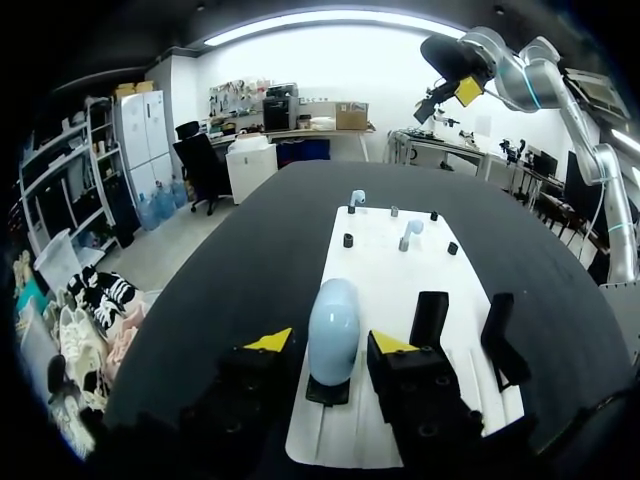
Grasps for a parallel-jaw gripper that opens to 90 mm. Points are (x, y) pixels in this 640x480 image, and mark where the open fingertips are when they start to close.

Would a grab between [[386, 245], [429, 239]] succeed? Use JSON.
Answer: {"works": true}

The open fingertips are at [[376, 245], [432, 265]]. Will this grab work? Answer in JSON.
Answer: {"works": false, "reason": "misses"}

